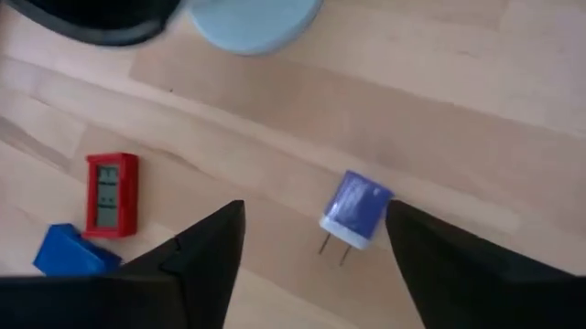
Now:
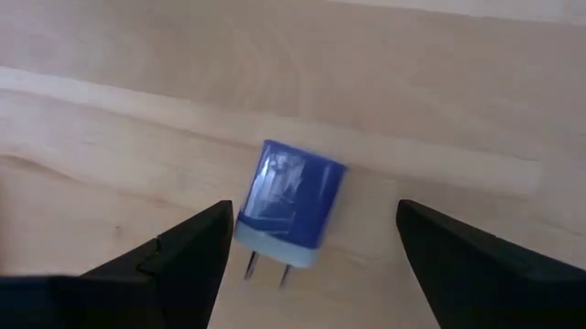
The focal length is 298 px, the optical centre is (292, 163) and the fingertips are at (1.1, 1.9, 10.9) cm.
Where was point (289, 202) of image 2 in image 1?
[357, 208]
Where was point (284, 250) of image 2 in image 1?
[349, 236]
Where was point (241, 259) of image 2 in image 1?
[319, 238]
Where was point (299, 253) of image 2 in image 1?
[359, 239]
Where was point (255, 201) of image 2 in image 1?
[336, 204]
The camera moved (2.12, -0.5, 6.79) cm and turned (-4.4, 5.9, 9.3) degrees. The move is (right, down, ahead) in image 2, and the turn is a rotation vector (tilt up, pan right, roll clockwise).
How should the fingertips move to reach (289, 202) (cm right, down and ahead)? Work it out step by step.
Same point in image 1: (357, 208)
Lens distortion: small
Corrected for the turn = (357, 208) rotated by (4.4, -5.9, -9.3) degrees = (330, 176)
Disparity in x = 330 - 289 = 41 px
Pixels from centre = 330 - 292 = 38 px
Depth = (focal length · move right - pixels from centre · move ahead) / disparity = (298 · 2.12 - 38 · 6.79) / 41 = (631.76 - 258.02) / 41 = 373.74 / 41 = 9.1 cm
Right of the camera = (x - centre x) · depth / focal length = (289 - 292) · 9.1 / 298 = -0.1 cm
Down from the camera = (y - centre y) · depth / focal length = (202 - 163) · 9.1 / 298 = 1.2 cm
From the fingertips = (right, down, depth) - fingertips = (-0.1, 1.2, 9.1) - (1.1, 1.9, 10.9) = (-1.2, -0.7, -1.8) cm
Between the fingers? maybe
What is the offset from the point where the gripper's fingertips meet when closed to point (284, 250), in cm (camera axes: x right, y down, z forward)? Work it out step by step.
Same point in image 1: (349, 236)
Lens distortion: small
Corrected for the turn = (349, 236) rotated by (4.4, -5.9, -9.3) degrees = (326, 204)
Disparity in y = 204 - 250 = -46 px
Pixels from centre = 204 - 163 = 41 px
Depth = (focal length · move down - pixels from centre · move ahead) / disparity = (298 · (-0.5) - 41 · 6.79) / (-46) = (-149 - 278.39) / (-46) = -427.39 / (-46) = 9.3 cm
Right of the camera = (x - centre x) · depth / focal length = (284 - 292) · 9.3 / 298 = -0.2 cm
Down from the camera = (y - centre y) · depth / focal length = (250 - 163) · 9.3 / 298 = 2.7 cm
From the fingertips = (right, down, depth) - fingertips = (-0.2, 2.7, 9.3) - (1.1, 1.9, 10.9) = (-1.3, 0.8, -1.6) cm
Between the fingers? yes
